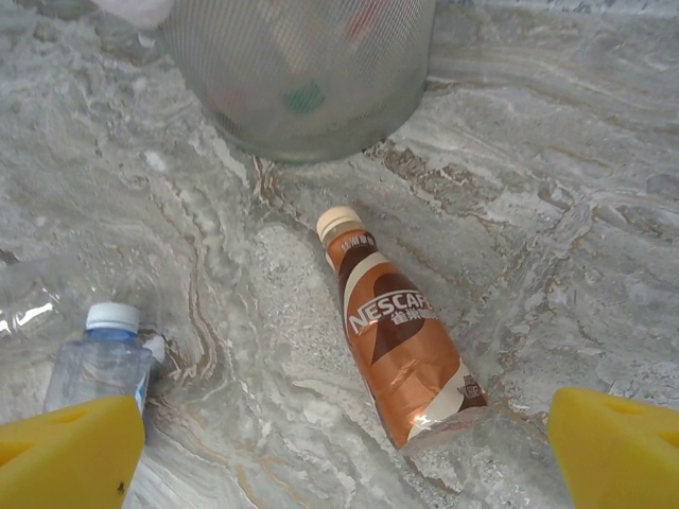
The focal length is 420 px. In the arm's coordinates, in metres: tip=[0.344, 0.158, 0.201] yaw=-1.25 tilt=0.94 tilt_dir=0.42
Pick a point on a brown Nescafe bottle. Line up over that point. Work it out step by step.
Brown Nescafe bottle: pixel (422, 387)
Spot straight below the gripper: (385, 453)
Error right in the picture ≈ 0.024 m
Error up in the picture ≈ 0.027 m
Picture right, in the arm's axes = (cos(yaw), sin(yaw)) = (cos(-1.25), sin(-1.25)) = (0.315, -0.949)
Picture up, in the arm's axes = (-sin(yaw), cos(yaw)) = (0.949, 0.315)
Move = error right × picture right + error up × picture up = 0.024 × (0.315, -0.949) + 0.027 × (0.949, 0.315) = (0.033, -0.014) m
New position = tip + move = (0.344, 0.158) + (0.033, -0.014) = (0.377, 0.144) m
Length of the move = √(0.033² + (-0.014)²) = 0.036 m
Lined up before the move (within 0.02 m)? 0.036 ≥ 0.02, so no
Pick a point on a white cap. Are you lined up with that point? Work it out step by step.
White cap: pixel (104, 315)
Spot straight below the gripper: (385, 453)
Error right in the picture ≈ -0.177 m
Error up in the picture ≈ 0.083 m
Picture right, in the arm's axes = (cos(yaw), sin(yaw)) = (cos(-1.25), sin(-1.25)) = (0.315, -0.949)
Picture up, in the arm's axes = (-sin(yaw), cos(yaw)) = (0.949, 0.315)
Move = error right × picture right + error up × picture up = -0.177 × (0.315, -0.949) + 0.083 × (0.949, 0.315) = (0.023, 0.194) m
New position = tip + move = (0.344, 0.158) + (0.023, 0.194) = (0.367, 0.352) m
Length of the move = √(0.023² + 0.194²) = 0.195 m
Lined up (within 0.02 m)? 0.195 ≥ 0.02, so no
